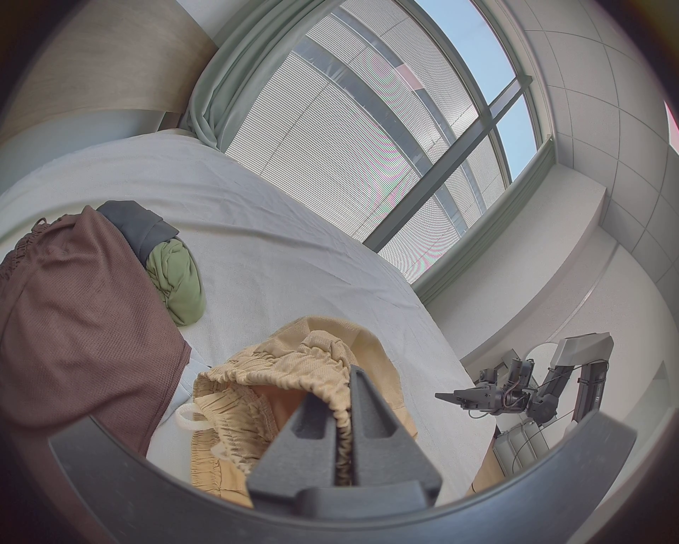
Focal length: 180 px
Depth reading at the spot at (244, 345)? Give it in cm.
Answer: Looks like 25.0 centimeters.
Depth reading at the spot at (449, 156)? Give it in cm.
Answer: I'd estimate 120.6 centimeters.
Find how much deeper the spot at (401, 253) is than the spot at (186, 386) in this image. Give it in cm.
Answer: Roughly 152.7 centimeters.
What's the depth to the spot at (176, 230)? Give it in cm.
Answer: Roughly 25.5 centimeters from the viewpoint.
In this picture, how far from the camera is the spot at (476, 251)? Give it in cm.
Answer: Around 172.7 centimeters.
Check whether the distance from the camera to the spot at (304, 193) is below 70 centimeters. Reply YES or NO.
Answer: NO
